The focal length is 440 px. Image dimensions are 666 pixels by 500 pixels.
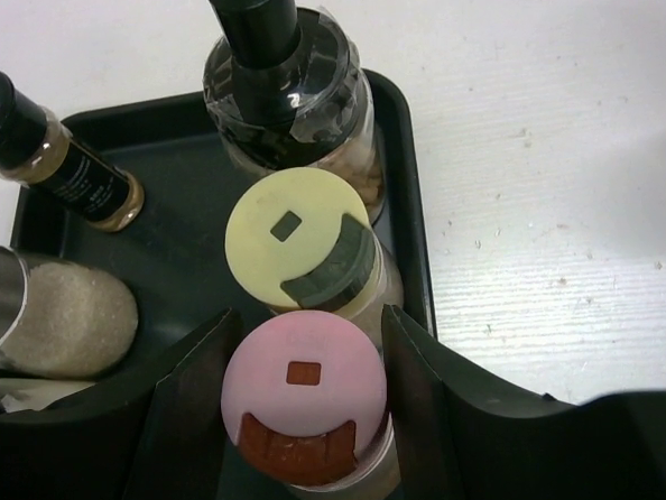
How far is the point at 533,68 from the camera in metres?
0.263

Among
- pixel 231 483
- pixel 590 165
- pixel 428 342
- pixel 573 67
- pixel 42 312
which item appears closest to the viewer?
pixel 428 342

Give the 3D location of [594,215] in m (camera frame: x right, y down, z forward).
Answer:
(0.136, -0.018, 0.230)

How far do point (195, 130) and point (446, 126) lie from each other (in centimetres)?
15.7

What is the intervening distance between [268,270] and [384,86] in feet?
0.517

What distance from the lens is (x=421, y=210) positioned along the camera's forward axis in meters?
0.223

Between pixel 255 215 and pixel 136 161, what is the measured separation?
19.0 centimetres

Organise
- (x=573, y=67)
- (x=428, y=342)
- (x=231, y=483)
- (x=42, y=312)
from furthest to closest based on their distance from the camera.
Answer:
(x=573, y=67) → (x=231, y=483) → (x=42, y=312) → (x=428, y=342)

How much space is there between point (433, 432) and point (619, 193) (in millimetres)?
208

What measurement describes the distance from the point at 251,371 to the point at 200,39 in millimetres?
287

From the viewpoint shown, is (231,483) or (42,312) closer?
(42,312)

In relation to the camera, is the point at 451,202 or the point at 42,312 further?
the point at 451,202

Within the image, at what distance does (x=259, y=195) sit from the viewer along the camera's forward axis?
142 mm

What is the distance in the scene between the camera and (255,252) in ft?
0.445

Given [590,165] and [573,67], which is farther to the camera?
[573,67]

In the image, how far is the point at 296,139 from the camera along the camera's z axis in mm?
150

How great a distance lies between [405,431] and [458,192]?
0.165 m

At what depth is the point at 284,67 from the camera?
138 millimetres

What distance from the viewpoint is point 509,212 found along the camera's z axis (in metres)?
0.238

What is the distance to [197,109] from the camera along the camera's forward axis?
272mm

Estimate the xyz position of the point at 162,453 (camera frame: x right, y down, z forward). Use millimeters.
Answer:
(-31, 37, 79)

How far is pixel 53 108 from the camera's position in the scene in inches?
12.58

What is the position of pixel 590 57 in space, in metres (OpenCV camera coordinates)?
(0.150, -0.112, 0.259)
